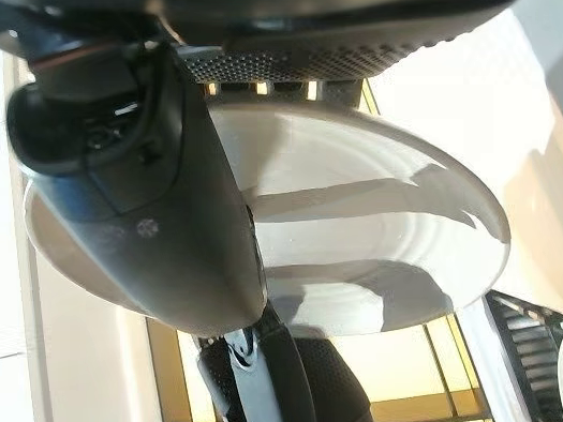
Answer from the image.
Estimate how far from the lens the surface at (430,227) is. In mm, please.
144 mm, roughly.
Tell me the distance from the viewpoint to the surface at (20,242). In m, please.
Roughly 0.66 m from the viewpoint.
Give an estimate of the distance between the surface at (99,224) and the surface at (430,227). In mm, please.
roughly 128 mm
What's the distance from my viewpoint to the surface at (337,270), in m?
Estimated at 0.18 m.
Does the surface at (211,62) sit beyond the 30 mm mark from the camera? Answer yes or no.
Yes.
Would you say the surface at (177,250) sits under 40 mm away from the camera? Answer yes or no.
No.
